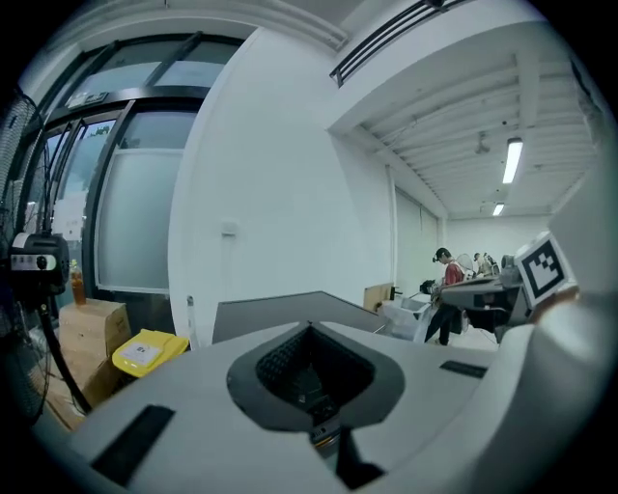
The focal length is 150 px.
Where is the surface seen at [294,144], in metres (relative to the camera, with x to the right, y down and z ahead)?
(-0.102, -0.879, 1.069)

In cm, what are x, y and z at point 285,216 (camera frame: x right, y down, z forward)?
(-15.9, -23.3, 104.0)

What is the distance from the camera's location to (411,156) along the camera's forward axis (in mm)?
1773

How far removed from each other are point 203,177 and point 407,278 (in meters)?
3.19

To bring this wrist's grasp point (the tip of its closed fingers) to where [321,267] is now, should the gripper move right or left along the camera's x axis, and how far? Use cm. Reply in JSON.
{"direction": "right", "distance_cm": 10.7}

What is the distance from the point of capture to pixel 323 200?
1211mm

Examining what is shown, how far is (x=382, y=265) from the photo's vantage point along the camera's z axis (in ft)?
5.54

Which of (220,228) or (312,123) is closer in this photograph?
(220,228)

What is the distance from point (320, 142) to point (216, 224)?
1165 millimetres

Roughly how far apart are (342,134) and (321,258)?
1349mm

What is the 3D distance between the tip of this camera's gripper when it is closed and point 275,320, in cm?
44.3

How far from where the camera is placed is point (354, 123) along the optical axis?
1.14m

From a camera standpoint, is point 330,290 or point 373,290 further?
point 373,290

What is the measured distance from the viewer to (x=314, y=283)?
3.821ft

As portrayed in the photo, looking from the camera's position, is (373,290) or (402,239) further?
(402,239)

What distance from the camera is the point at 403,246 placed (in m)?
2.25

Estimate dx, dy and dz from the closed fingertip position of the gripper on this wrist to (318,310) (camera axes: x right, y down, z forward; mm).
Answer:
(38, 207, 476)

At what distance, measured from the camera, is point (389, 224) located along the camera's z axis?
1.78m

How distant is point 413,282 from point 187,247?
3498 mm

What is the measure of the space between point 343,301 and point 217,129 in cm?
138.1

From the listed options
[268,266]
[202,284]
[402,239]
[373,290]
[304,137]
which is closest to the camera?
[202,284]

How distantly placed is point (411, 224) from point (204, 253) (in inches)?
127.06

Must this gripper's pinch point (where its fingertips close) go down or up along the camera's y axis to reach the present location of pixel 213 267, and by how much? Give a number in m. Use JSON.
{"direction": "down", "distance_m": 0.065}

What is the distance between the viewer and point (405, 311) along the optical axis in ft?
4.16

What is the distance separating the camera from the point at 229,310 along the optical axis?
53.9cm

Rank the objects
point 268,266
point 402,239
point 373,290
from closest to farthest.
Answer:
point 268,266 → point 373,290 → point 402,239

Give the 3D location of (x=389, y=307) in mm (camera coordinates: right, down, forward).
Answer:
(923, 660, 1442)
